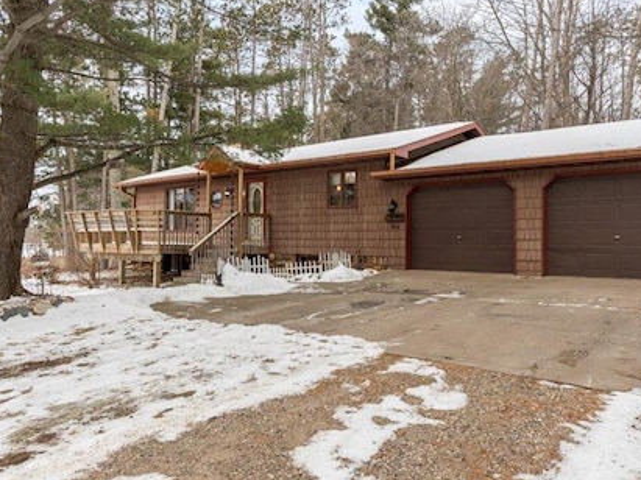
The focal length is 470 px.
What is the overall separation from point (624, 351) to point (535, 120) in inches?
754

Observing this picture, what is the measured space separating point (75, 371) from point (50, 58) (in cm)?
518

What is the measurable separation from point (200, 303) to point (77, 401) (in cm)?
410

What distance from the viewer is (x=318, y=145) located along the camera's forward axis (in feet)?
50.8

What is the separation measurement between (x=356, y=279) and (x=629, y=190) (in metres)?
5.60

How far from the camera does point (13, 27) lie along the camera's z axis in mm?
5235

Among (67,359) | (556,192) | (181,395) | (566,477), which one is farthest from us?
(556,192)

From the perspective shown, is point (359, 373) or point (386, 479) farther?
point (359, 373)

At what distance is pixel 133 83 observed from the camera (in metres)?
7.54

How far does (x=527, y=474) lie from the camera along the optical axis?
2.15m

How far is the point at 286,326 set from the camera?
18.2 feet

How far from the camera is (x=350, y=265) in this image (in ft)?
39.4

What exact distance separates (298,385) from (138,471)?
134cm

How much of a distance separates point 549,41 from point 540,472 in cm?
1888

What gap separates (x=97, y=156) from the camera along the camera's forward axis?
822 cm

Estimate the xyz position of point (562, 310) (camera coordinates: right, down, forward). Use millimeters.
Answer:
(3136, 922, 6008)

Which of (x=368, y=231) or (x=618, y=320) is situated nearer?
(x=618, y=320)

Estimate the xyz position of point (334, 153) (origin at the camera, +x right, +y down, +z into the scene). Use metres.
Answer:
(0.41, -2.32, 12.82)

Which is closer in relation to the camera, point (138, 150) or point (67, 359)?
point (67, 359)

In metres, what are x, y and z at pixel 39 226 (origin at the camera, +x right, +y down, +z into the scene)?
(-14.99, -0.69, 26.03)

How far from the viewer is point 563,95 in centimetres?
1816

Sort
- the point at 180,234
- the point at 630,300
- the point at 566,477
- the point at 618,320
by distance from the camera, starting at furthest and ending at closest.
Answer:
the point at 180,234, the point at 630,300, the point at 618,320, the point at 566,477

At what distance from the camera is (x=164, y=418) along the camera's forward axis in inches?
117
